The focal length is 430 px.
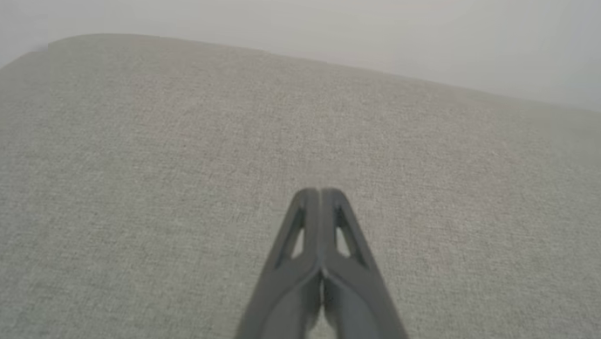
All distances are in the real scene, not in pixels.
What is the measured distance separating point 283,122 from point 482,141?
0.567ft

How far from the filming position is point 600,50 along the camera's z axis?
64.8cm

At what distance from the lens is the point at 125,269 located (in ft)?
0.753

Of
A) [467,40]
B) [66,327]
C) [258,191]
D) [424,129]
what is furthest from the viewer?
[467,40]

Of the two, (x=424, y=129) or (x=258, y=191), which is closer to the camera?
(x=258, y=191)

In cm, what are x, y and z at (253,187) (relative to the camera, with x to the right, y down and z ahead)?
(-3.1, 1.2, 28.4)

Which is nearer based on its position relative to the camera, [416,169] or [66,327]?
[66,327]

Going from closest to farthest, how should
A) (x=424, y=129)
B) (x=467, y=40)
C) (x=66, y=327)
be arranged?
(x=66, y=327), (x=424, y=129), (x=467, y=40)

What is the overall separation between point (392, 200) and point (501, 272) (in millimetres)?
81

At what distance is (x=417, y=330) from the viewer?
0.714 feet

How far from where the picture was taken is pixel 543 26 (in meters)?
0.638

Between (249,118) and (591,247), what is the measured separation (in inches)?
10.51

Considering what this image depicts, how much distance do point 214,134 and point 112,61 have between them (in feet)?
0.585

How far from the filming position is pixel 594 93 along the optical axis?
69.0cm

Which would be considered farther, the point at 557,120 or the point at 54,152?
the point at 557,120

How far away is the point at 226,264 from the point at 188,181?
73 mm

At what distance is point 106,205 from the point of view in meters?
0.263

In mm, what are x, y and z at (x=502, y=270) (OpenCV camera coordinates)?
(122, 61, 251)

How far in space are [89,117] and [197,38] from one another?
1.367 feet

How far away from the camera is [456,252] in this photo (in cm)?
25.8

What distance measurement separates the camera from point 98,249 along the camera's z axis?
0.238 m

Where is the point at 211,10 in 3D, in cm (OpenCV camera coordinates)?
(-14.2, -25.4, 68.7)

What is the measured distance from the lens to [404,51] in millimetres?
690
